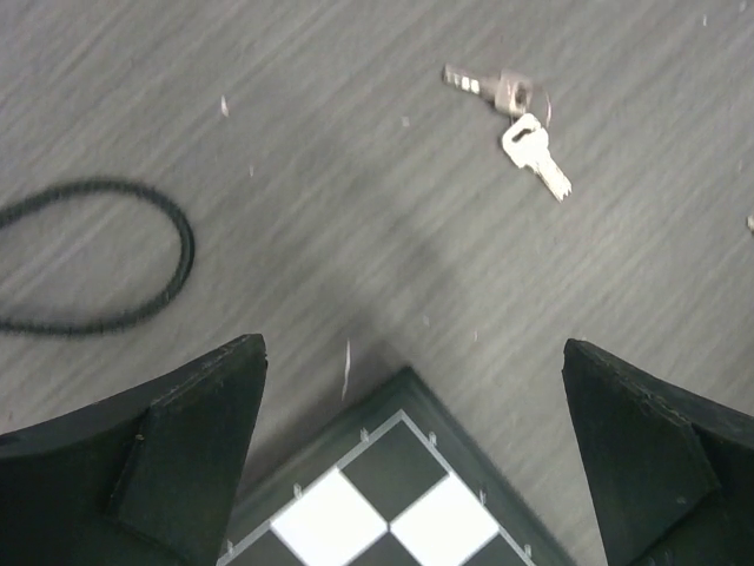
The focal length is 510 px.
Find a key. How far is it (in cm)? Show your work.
Location: (523, 140)
Endpoints: (513, 125), (567, 194)
Size in the image = √((567 - 513)² + (194 - 125)²) = 88 px
Actual size ≈ 4.0 cm
Depth = focal length · actual size / size in the image = 510 · 4.0 / 88 = 23.2 cm
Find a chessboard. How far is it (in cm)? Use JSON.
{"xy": [389, 495], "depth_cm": 21.7}
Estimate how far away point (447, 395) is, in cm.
23.9
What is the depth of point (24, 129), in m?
0.201
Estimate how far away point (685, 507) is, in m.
0.081
